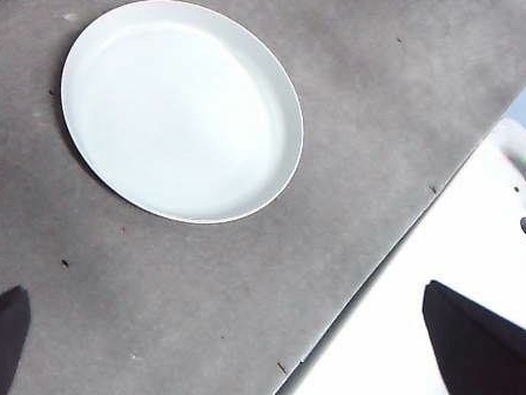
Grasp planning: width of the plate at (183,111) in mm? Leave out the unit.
188
